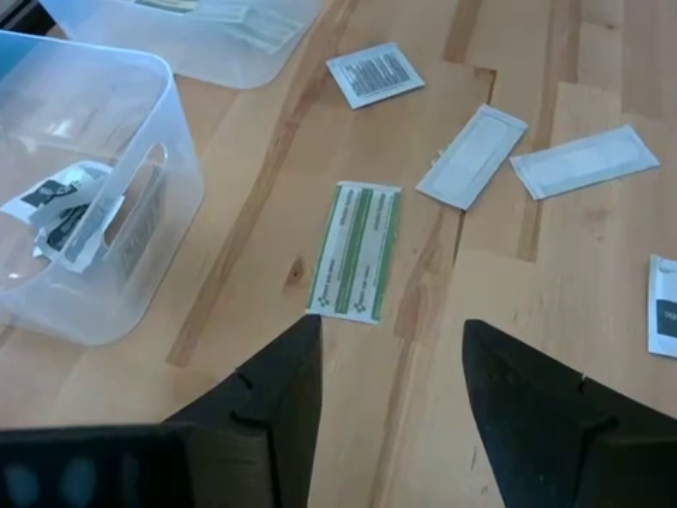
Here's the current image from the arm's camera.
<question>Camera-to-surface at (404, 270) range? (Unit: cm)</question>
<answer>25.4</answer>
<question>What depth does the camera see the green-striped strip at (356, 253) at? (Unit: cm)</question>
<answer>26.1</answer>
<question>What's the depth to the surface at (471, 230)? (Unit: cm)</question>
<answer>26.4</answer>
